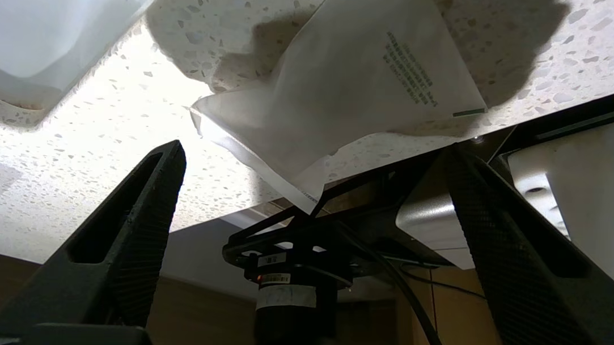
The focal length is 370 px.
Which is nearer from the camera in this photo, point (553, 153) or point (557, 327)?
point (557, 327)

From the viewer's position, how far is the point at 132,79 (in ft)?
0.48

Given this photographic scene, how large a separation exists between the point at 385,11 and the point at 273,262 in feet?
0.99

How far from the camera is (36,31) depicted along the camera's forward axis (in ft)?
0.65

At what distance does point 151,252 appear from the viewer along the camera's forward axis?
0.09m

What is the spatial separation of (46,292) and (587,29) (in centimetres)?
15.4

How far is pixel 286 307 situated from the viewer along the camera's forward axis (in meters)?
0.35

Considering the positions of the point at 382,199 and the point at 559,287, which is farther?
the point at 382,199

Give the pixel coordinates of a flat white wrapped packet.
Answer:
(364,81)

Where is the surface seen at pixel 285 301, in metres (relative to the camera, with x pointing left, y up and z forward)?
(0.021, -0.125, 0.355)

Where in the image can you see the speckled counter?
[92,166]

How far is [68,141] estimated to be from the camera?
0.19m

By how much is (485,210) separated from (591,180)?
0.470 feet

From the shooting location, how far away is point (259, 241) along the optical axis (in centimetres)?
36.8

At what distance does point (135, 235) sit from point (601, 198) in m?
0.22

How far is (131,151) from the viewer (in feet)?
0.63

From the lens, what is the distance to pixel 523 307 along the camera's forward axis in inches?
3.26

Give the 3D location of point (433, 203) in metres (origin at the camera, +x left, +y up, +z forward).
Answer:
(-0.085, -0.021, 0.252)

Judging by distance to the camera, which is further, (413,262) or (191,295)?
(191,295)
